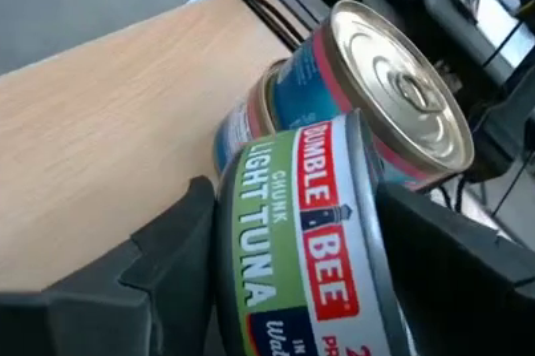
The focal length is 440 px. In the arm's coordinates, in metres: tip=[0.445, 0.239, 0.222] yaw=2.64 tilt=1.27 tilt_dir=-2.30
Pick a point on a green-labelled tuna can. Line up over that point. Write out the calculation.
Green-labelled tuna can: pixel (316, 234)
Spot straight below the gripper: (305, 202)
Gap right in the picture ≈ -0.010 m, ignoring height (the point only appears right of the landing spot because of the viewpoint)
Gap up in the picture ≈ -0.020 m
Picture right, in the arm's axes = (cos(yaw), sin(yaw)) = (cos(2.64), sin(2.64)) = (-0.877, 0.481)
Picture up, in the arm's axes = (-sin(yaw), cos(yaw)) = (-0.481, -0.877)
Move = gap right * picture right + gap up * picture up = -0.010 * (-0.877, 0.481) + (-0.020) * (-0.481, -0.877) = (0.018, 0.013) m
New position = tip + move = (0.445, 0.239) + (0.018, 0.013) = (0.463, 0.252) m
Length of the move = sqrt(0.018^2 + 0.013^2) = 0.022 m
Lined up already (within 0.02 m)? 0.022 >= 0.02, so no
